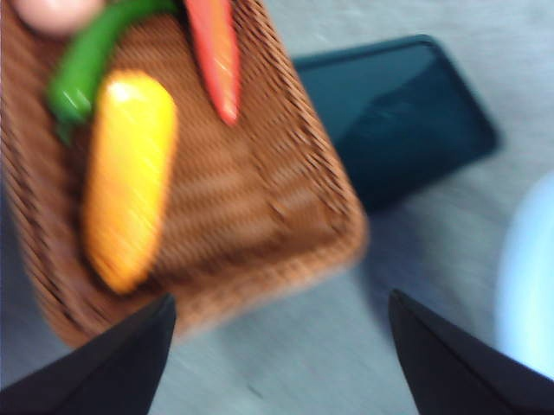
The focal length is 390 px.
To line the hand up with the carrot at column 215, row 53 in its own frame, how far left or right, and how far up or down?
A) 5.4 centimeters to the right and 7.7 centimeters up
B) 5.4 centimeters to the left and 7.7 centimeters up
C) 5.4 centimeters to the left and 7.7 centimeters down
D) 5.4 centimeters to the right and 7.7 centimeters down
B) 5.4 centimeters to the left and 7.7 centimeters up
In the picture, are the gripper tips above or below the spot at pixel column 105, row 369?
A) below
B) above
B) above
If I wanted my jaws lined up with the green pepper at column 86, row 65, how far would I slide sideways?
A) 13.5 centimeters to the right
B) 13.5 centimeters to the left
B) 13.5 centimeters to the left
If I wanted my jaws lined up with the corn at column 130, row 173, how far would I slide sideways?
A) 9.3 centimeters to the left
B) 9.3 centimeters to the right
A) 9.3 centimeters to the left
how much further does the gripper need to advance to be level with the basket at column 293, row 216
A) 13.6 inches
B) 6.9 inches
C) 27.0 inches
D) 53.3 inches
B) 6.9 inches
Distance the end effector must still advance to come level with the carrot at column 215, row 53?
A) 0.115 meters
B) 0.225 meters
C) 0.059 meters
B) 0.225 meters
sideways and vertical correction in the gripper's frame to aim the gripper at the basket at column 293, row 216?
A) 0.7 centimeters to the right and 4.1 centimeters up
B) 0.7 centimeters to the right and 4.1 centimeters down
B) 0.7 centimeters to the right and 4.1 centimeters down
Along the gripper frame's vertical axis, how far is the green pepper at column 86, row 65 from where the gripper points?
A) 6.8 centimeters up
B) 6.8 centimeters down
A) 6.8 centimeters up
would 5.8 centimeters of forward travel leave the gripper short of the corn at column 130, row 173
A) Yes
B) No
A) Yes
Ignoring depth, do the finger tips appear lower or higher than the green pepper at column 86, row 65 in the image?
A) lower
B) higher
A) lower
